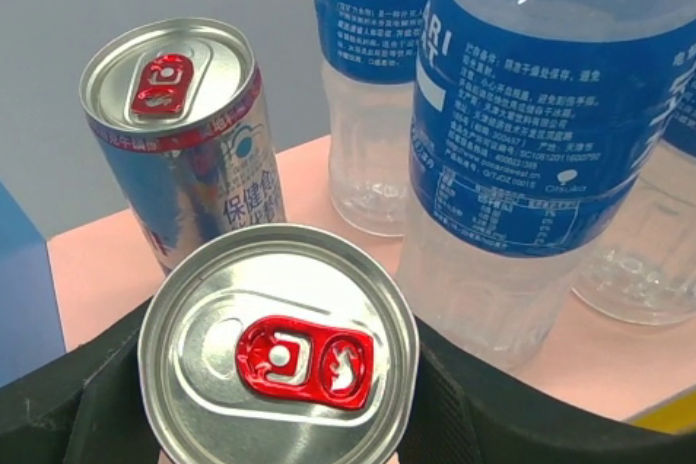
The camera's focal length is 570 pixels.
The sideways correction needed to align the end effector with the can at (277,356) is 0.001m to the right.
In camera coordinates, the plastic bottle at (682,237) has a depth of 0.199m.
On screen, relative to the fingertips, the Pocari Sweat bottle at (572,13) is higher.
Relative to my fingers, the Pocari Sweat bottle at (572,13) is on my right.
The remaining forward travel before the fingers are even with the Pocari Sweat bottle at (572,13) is 0.023m.
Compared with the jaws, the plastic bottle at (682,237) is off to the right.
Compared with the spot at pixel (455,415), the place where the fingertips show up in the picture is higher.
